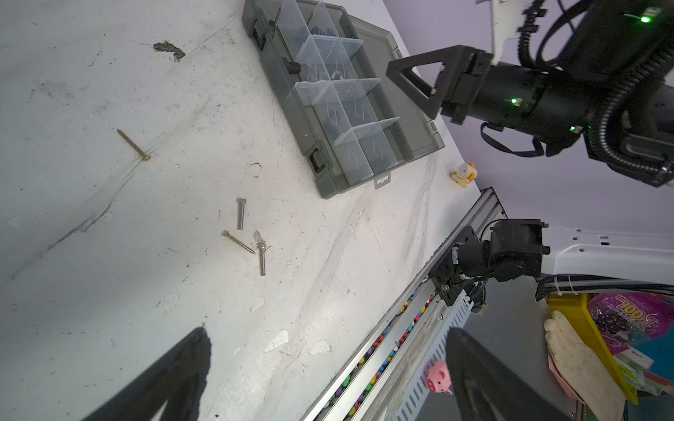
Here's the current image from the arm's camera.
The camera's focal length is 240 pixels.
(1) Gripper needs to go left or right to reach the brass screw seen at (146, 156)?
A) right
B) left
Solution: B) left
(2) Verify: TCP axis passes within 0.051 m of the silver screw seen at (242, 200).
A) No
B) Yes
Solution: A) No
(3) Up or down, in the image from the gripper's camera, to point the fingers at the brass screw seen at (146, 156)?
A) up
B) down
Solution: A) up
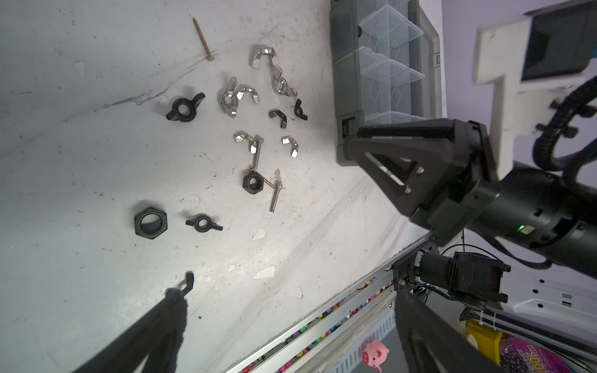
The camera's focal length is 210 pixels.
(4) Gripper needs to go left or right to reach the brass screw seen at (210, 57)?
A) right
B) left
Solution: B) left
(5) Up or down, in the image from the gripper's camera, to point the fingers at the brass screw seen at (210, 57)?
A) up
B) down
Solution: A) up
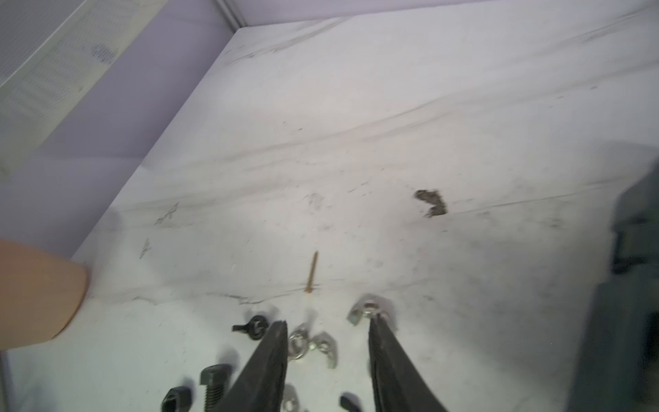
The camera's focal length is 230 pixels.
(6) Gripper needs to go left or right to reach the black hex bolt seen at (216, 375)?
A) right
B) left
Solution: B) left
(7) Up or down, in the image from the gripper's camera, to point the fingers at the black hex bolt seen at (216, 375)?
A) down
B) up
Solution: A) down
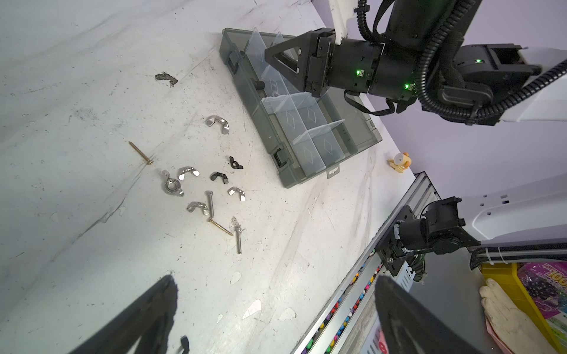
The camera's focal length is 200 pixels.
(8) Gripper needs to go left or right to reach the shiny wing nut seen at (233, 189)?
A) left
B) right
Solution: A) left
